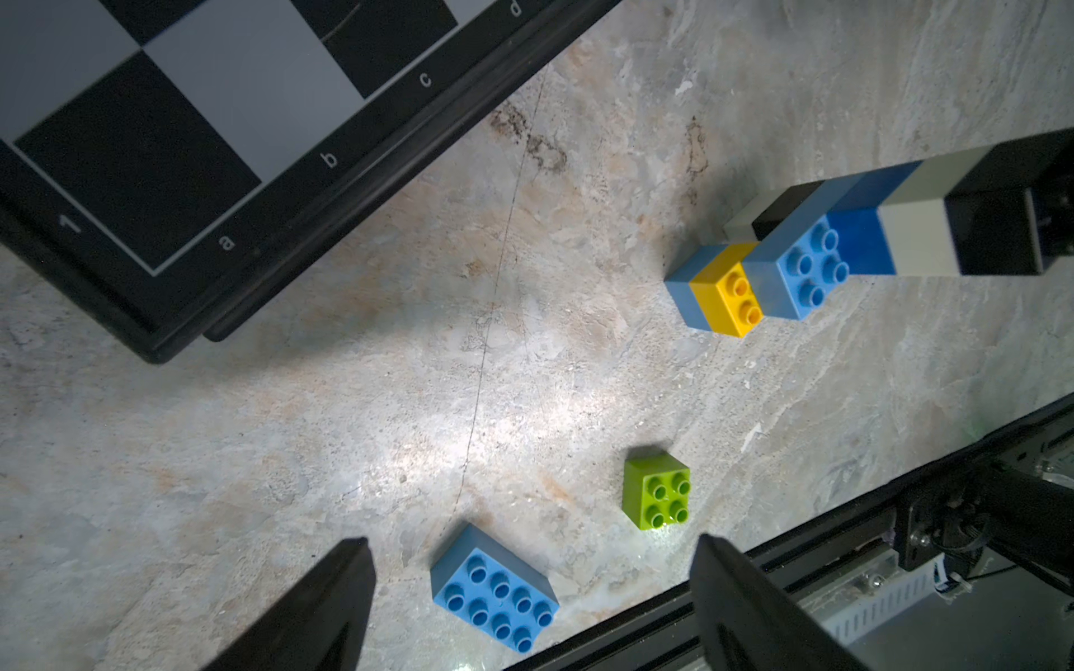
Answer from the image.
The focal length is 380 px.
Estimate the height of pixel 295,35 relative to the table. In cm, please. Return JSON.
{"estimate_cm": 4.0}

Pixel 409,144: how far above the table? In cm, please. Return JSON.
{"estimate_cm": 4.1}

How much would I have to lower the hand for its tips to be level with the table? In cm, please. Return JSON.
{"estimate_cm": 10.0}

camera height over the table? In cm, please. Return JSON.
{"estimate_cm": 18.0}

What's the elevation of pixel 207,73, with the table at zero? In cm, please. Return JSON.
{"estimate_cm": 4.0}

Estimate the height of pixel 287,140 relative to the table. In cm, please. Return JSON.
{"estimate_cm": 4.0}

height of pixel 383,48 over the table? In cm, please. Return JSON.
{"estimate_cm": 4.0}

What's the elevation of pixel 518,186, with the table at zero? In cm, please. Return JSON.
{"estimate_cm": 0.0}

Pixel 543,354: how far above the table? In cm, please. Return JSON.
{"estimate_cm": 0.0}

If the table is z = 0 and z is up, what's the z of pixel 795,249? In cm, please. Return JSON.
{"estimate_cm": 5.5}

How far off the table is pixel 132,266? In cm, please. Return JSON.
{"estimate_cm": 4.0}

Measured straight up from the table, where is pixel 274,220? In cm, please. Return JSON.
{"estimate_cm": 4.0}

